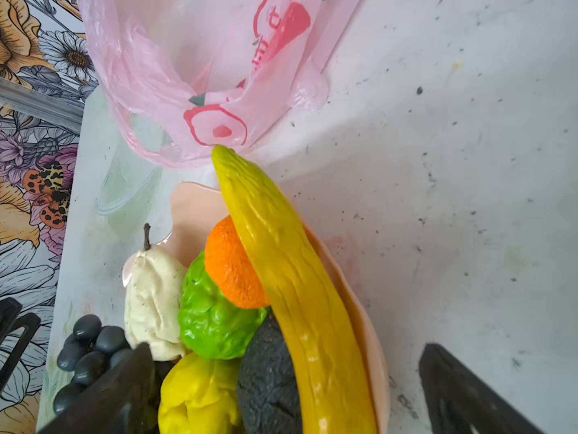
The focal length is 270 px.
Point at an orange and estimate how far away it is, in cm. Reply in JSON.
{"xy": [228, 265], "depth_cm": 14.1}
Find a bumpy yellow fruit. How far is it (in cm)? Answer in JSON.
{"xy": [307, 305], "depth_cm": 11.1}
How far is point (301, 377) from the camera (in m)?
0.111
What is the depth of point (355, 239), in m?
0.195
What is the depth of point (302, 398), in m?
0.111
